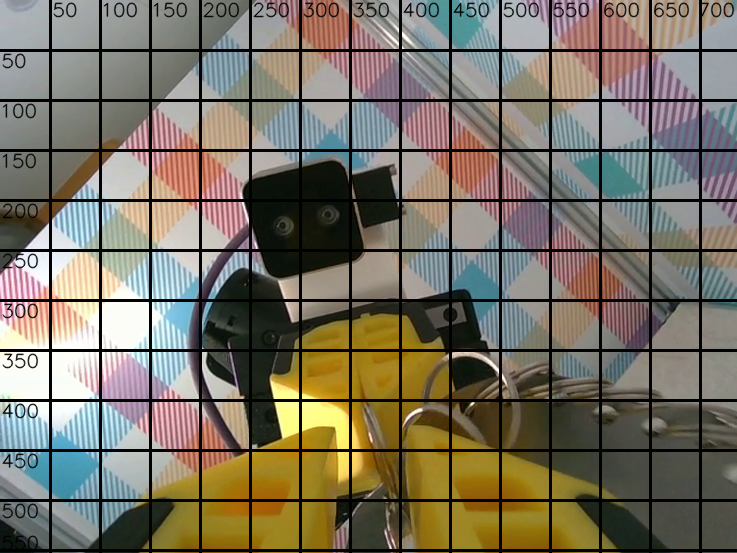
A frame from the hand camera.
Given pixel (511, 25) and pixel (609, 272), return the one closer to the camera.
pixel (511, 25)
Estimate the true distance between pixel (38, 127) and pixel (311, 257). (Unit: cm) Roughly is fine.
259
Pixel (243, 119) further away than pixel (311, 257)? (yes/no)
Yes
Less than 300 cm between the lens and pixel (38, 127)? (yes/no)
Yes
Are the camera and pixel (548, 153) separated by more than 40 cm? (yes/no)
Yes
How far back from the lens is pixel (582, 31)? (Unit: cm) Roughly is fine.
53
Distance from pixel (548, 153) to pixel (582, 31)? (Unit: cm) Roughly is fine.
27
